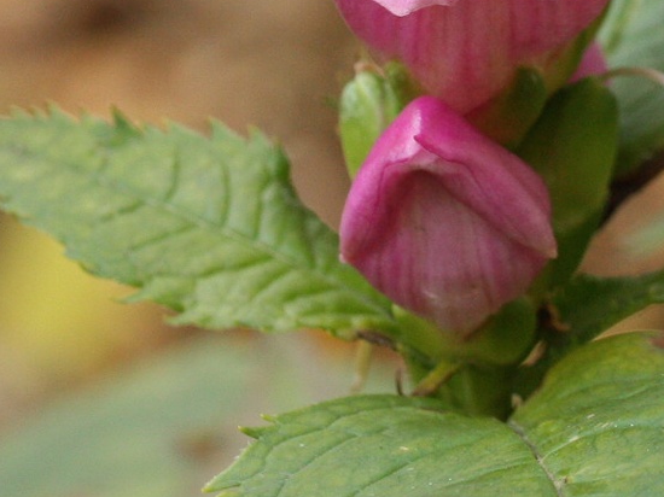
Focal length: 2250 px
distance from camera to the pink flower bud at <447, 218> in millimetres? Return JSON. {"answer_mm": 118}
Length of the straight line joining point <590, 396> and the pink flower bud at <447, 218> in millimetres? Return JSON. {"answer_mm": 12}
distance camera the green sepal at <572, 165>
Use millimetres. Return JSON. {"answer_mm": 126}
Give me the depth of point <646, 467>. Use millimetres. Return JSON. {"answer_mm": 108}
